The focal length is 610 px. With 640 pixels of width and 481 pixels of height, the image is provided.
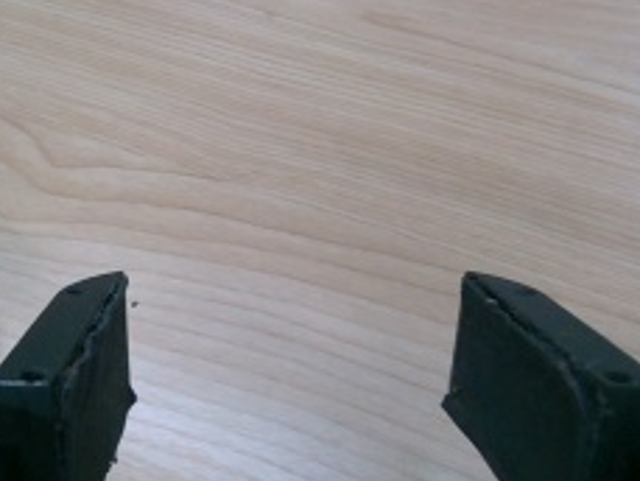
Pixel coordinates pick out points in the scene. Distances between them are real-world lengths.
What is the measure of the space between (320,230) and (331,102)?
0.176 ft

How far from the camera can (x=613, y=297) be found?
0.167 m

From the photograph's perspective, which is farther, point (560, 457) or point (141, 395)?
point (141, 395)

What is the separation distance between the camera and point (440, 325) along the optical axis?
0.530 feet

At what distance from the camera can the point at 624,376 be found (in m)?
0.074

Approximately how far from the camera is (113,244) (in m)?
0.177

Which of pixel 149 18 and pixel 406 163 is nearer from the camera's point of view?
pixel 406 163

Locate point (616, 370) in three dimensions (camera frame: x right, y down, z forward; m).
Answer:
(0.034, 0.015, 0.075)

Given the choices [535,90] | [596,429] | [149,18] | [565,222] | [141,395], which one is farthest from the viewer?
[149,18]

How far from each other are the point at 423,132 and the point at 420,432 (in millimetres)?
98

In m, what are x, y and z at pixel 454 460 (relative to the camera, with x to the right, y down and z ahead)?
(0.030, 0.050, 0.142)

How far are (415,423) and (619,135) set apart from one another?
0.114 m

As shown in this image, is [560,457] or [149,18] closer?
[560,457]

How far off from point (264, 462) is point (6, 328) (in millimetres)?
82

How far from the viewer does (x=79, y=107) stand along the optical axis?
211 mm

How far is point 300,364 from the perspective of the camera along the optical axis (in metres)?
0.155

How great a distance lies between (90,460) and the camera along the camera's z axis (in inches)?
3.07

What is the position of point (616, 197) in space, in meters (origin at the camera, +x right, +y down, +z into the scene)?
(0.083, -0.012, 0.186)

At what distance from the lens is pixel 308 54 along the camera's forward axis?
0.225 m

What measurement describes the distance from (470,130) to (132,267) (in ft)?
0.373

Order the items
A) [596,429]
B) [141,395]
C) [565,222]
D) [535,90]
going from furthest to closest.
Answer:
[535,90]
[565,222]
[141,395]
[596,429]

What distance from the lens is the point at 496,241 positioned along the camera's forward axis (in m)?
0.177

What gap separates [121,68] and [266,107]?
0.060 metres
